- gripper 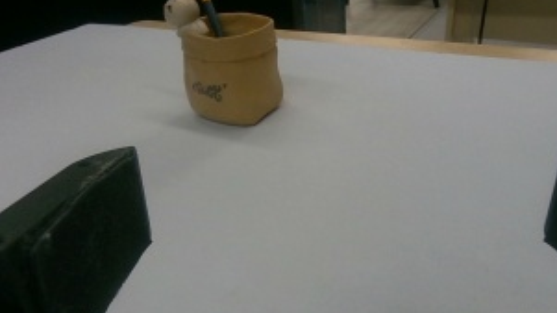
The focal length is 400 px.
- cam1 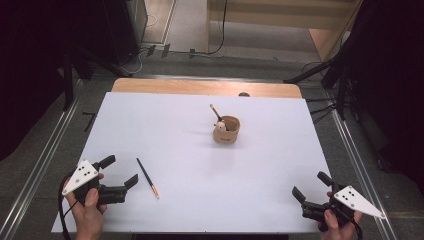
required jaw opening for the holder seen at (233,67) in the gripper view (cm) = 8
